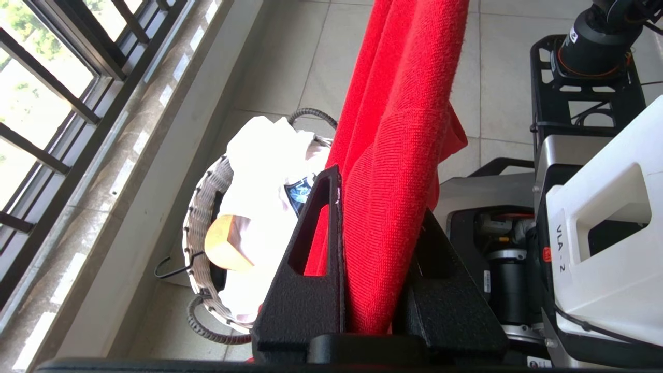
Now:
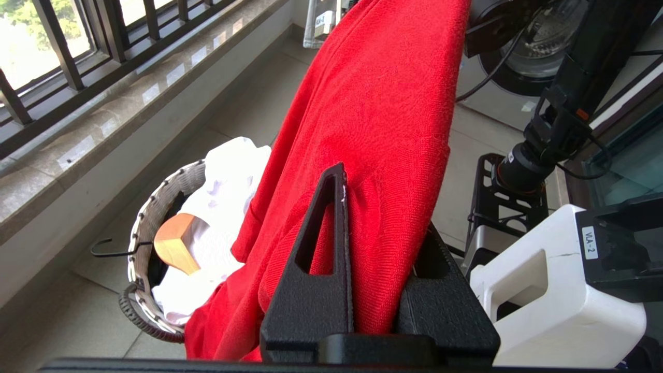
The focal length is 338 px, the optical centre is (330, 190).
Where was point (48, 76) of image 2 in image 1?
[69, 119]
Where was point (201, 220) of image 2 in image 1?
[241, 216]
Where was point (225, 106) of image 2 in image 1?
[243, 81]
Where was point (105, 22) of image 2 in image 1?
[90, 47]
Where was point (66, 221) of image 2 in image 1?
[138, 243]
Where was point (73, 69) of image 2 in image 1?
[83, 108]
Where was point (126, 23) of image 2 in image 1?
[113, 39]
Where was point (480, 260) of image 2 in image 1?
[555, 179]
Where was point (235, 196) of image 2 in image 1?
[266, 182]
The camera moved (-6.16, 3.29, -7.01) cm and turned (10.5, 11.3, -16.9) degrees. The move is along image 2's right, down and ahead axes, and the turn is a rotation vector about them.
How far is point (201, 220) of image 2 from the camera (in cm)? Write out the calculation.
Match in image 1: (241, 216)
Lens distortion: small
With the camera's turn undone = (241, 216) rotated by (-10.5, -11.3, 16.9) degrees = (148, 243)
Disparity in x = 148 − 201 = -53 px
Pixels from centre = 148 − 330 = -182 px
Depth = (focal length × move right − pixels from centre × move ahead) / disparity = (338 × (-6.16) − (-182) × (-7.01)) / (-53) = (-2082.08 − 1275.82) / (-53) = -3357.9 / (-53) = 63.4 cm
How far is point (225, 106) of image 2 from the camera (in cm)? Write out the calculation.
Match in image 1: (243, 81)
Lens distortion: small
With the camera's turn undone = (243, 81) rotated by (-10.5, -11.3, 16.9) degrees = (202, 111)
Disparity in x = 202 − 225 = -23 px
Pixels from centre = 202 − 330 = -128 px
Depth = (focal length × move right − pixels from centre × move ahead) / disparity = (338 × (-6.16) − (-128) × (-7.01)) / (-23) = (-2082.08 − 897.28) / (-23) = -2979.36 / (-23) = 129.5 cm
